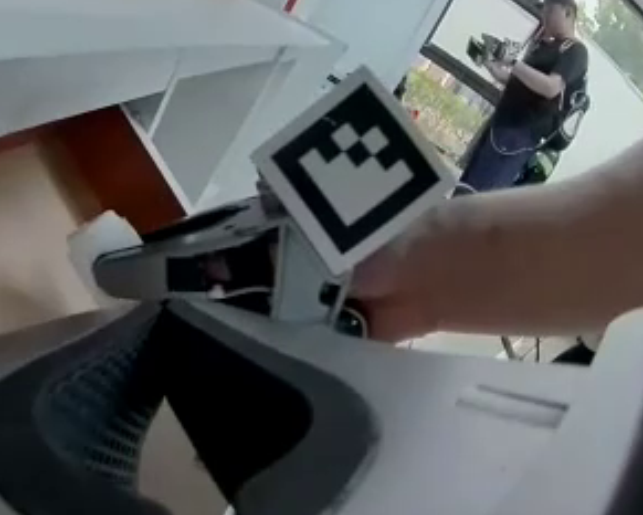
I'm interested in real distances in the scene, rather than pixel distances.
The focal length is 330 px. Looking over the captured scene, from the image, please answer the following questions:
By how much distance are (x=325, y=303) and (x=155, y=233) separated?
4.79 inches

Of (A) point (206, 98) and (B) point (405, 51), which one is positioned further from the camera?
(B) point (405, 51)

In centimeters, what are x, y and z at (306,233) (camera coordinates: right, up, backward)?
(-0.7, 1.1, -15.7)

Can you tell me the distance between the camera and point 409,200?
0.157 m

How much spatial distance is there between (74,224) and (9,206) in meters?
0.070

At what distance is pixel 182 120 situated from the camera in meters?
0.758

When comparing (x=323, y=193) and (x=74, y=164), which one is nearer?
(x=323, y=193)

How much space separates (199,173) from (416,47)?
94.99 inches

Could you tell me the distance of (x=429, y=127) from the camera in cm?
316.6

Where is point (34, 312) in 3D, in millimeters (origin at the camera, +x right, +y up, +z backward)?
(-224, -66, -218)

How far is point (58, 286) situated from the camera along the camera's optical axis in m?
0.245

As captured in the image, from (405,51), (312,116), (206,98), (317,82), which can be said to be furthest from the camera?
(405,51)

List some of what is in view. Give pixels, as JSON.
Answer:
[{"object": "person", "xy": [542, 78]}]

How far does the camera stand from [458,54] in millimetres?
2801

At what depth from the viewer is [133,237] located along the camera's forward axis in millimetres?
193

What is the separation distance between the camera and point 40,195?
237 mm

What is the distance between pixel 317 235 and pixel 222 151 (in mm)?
743

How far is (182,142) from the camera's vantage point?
79.7 centimetres
